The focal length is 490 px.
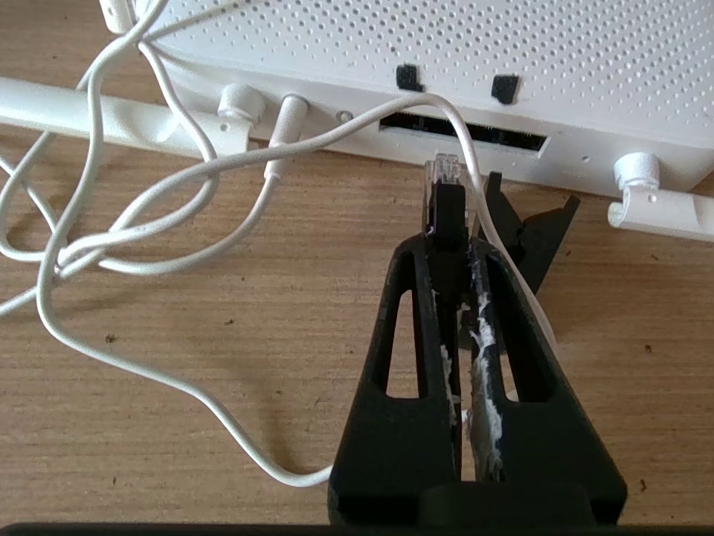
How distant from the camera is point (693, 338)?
169mm

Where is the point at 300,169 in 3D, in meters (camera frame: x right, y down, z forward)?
(-0.023, -0.040, 0.199)

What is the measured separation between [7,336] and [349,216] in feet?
0.408

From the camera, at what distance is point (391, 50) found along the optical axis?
0.174 metres

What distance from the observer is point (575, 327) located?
0.172 metres

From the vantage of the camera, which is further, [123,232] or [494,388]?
[123,232]

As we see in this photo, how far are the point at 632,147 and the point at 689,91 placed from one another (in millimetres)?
31

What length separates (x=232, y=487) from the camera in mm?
152

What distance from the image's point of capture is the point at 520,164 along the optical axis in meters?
0.186

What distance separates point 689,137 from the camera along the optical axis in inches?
6.32

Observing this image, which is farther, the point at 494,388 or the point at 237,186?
the point at 237,186

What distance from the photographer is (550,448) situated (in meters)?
0.071

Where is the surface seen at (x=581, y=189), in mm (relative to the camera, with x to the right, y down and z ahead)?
(93, -33, 191)

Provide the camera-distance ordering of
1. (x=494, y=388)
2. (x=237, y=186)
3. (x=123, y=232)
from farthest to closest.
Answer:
(x=237, y=186)
(x=123, y=232)
(x=494, y=388)

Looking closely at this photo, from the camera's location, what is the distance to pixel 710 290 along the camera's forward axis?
6.92 inches

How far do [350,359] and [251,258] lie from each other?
2.09 inches

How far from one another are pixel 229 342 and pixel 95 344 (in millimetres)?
45

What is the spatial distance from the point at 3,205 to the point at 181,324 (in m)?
0.082

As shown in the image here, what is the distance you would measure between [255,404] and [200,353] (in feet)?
0.087

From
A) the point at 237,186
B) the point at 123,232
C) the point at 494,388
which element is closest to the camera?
the point at 494,388

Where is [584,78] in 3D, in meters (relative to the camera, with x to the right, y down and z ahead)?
(0.083, -0.069, 0.169)

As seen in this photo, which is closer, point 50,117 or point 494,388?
point 494,388

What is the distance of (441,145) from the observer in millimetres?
183
